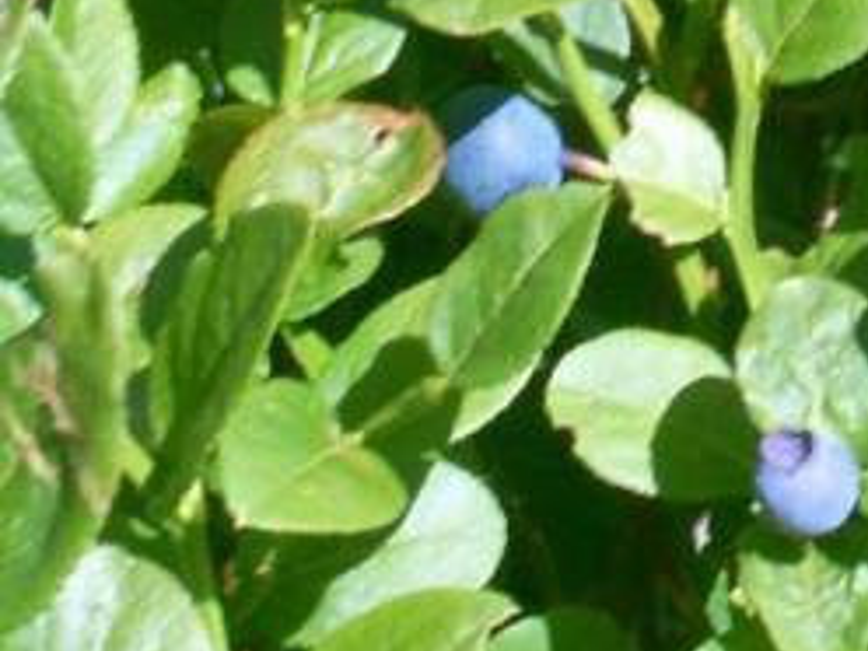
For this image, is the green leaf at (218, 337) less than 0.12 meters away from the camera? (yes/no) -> No.
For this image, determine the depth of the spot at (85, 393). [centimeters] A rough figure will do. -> 24 centimeters.
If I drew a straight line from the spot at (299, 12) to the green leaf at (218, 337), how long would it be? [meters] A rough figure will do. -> 0.04 meters.
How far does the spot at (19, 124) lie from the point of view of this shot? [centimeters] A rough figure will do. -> 27 centimeters.
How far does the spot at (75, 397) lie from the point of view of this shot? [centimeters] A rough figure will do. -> 24 centimeters.
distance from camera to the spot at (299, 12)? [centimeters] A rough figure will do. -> 29 centimeters.
